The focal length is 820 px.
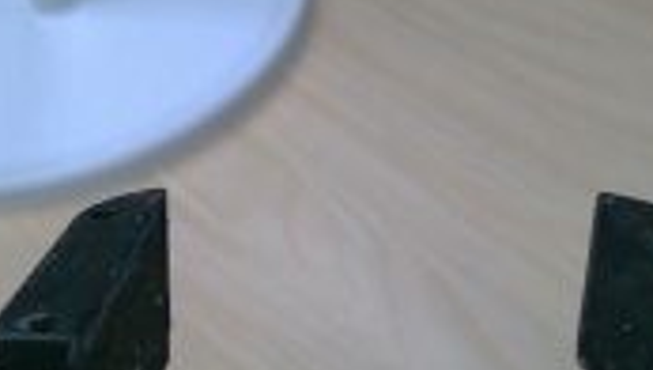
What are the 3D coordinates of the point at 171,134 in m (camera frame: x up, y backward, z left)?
(0.017, -0.276, 0.052)

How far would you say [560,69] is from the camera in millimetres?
296

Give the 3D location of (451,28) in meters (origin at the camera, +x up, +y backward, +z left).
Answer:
(0.060, -0.317, -0.047)

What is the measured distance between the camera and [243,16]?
316mm

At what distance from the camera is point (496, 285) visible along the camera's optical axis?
0.780ft

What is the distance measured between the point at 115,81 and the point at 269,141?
6.4cm

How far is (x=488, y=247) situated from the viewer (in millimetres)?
247

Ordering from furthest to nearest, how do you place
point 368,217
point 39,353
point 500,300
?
point 368,217
point 500,300
point 39,353

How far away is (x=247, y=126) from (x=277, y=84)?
2.3 cm

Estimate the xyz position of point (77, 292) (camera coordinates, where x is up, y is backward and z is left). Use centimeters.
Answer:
(-1.0, -7.6, 2.3)

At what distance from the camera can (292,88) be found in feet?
0.988

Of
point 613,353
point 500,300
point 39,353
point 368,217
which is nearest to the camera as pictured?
point 39,353

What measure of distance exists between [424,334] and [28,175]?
0.139 meters

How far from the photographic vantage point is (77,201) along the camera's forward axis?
0.273 meters

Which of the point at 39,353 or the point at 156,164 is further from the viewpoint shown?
the point at 156,164

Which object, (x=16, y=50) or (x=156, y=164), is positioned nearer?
(x=156, y=164)

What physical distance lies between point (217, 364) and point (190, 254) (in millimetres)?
40

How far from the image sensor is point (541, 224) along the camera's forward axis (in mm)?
251

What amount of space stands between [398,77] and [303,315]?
105 mm

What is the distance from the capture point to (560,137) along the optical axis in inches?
10.79

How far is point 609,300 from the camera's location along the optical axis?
0.096 metres

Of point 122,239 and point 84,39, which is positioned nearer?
point 122,239

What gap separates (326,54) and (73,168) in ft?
0.342
